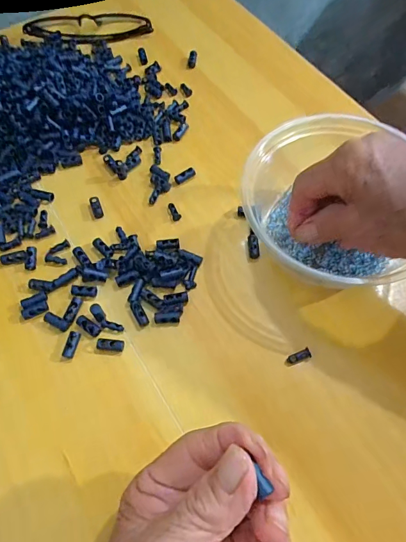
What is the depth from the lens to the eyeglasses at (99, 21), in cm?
43.0
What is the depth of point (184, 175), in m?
0.34
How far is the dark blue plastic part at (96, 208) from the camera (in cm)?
33.0
